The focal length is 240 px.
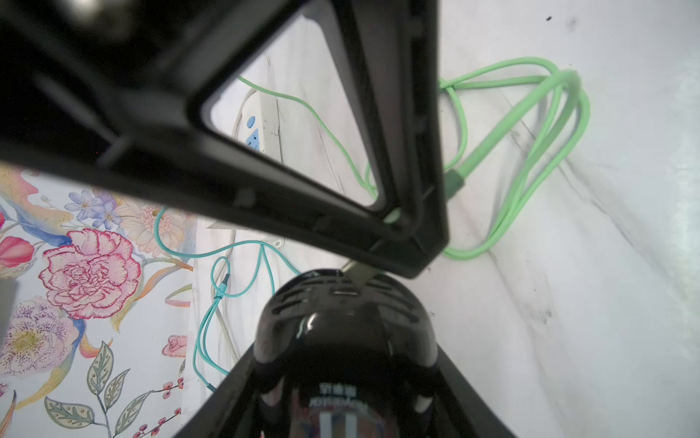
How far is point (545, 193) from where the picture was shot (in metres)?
0.144

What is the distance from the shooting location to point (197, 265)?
523mm

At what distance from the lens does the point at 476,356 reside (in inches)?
6.42

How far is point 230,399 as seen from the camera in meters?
0.065

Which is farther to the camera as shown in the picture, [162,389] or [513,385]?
[162,389]

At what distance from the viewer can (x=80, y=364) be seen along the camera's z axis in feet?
1.464

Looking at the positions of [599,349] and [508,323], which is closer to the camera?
[599,349]

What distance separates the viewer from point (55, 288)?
42.4cm

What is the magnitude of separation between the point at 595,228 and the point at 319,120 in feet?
0.811

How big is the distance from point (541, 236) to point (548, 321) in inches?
1.78

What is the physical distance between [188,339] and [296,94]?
21.04 inches

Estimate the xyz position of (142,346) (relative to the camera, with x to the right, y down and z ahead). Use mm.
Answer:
(-422, 259, 507)

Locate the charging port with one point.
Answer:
(345, 293)

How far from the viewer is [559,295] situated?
138 mm

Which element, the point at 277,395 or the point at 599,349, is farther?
the point at 599,349

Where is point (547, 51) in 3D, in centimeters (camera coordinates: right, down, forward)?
(12.1, -9.1, 14.8)

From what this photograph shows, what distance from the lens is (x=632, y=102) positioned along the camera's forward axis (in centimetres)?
12.4

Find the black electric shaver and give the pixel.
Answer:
[343, 342]

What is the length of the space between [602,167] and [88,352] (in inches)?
29.11
